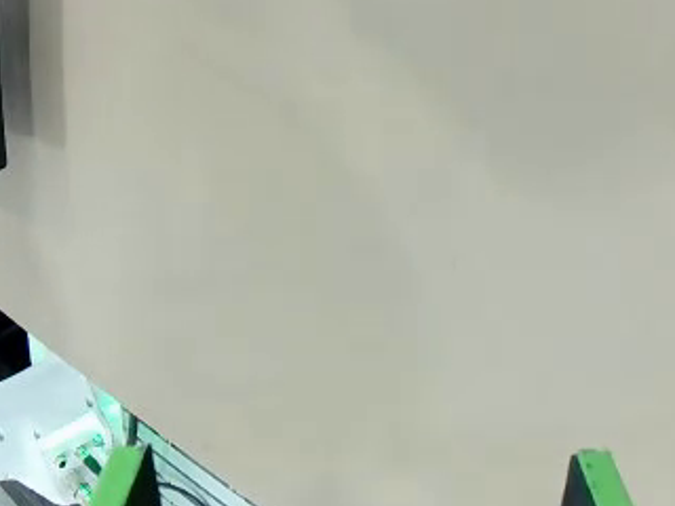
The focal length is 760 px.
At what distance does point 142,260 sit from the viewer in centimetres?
48.0

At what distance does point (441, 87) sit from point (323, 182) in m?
0.082

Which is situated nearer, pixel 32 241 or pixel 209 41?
pixel 209 41

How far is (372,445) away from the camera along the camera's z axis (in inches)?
14.69

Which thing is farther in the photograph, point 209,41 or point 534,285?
point 209,41

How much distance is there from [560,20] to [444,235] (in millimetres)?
103

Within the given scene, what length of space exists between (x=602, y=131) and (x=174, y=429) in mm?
368

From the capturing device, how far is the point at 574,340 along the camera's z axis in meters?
0.281

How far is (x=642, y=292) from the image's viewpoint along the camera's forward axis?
257mm

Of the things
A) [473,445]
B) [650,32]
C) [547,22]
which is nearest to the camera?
[650,32]

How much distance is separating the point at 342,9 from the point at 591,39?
4.61 inches

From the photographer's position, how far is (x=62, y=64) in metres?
0.499

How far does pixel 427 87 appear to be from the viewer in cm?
30.1

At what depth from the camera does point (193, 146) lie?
1.364 feet

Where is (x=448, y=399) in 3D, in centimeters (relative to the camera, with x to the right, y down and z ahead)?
(5.0, 6.6, 33.2)

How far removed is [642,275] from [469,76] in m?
0.101

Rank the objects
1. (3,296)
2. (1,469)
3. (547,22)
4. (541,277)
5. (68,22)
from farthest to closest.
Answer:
1. (1,469)
2. (3,296)
3. (68,22)
4. (541,277)
5. (547,22)

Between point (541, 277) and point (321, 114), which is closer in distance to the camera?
point (541, 277)

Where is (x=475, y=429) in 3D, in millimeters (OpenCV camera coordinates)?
(61, 78, 325)

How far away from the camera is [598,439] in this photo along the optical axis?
0.282m

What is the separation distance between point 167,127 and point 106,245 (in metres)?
0.123

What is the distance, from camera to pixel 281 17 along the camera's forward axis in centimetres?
34.6

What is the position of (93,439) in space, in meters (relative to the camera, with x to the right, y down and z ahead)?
(-0.298, 0.227, 0.871)
